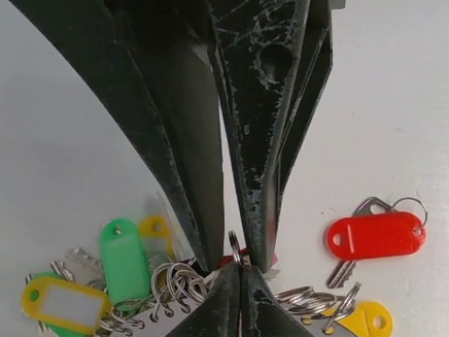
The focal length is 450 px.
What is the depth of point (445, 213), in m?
0.229
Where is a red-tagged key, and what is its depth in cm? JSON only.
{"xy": [379, 235], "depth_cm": 22.2}
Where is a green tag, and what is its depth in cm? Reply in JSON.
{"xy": [124, 257], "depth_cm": 22.2}
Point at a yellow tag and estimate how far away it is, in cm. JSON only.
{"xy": [63, 303], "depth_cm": 22.2}
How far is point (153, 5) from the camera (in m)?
0.109
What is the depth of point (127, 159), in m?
0.248
